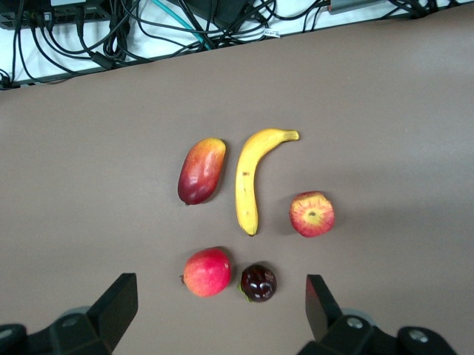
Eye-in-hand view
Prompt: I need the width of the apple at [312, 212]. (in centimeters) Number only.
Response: 6.5

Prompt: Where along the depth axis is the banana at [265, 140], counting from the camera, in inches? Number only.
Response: 18.8

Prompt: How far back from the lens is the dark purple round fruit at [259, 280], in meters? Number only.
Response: 0.459

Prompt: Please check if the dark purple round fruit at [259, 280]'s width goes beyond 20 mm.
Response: Yes

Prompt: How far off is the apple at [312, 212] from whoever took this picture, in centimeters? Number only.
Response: 43.4

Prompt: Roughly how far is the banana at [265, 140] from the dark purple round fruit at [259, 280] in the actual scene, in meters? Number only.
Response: 0.229

